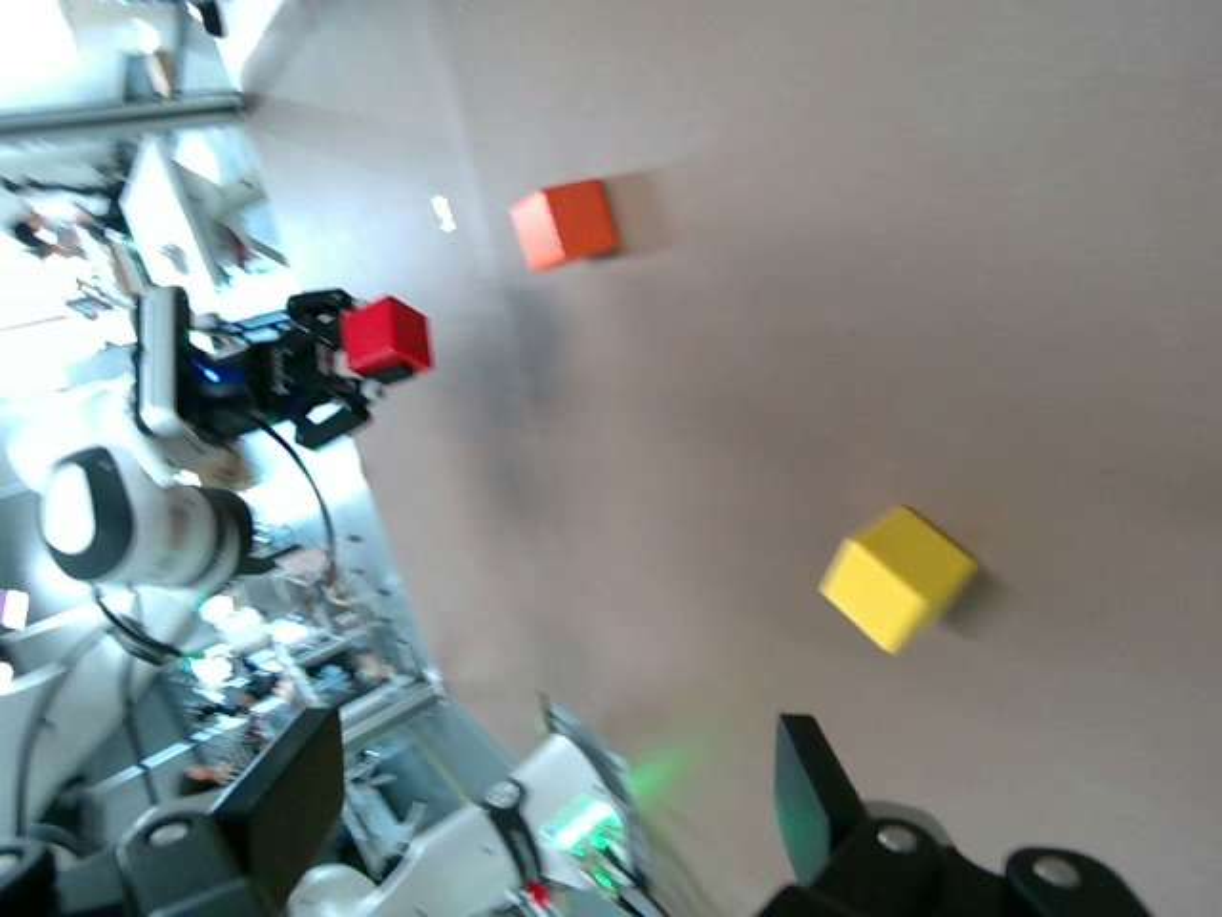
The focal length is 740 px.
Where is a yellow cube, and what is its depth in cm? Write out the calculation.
Position in the image: (898, 574)
Edges: (853, 622), (939, 529)
Size in pixels = sqrt((939 - 853)^2 + (622 - 529)^2) = 127 px
True size ≈ 6.7 cm
Distance = focal length * true size / size in pixels = 740 * 6.7 / 127 = 39.0 cm
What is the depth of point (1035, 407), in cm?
32.8
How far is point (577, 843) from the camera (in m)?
0.920
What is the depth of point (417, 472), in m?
1.119
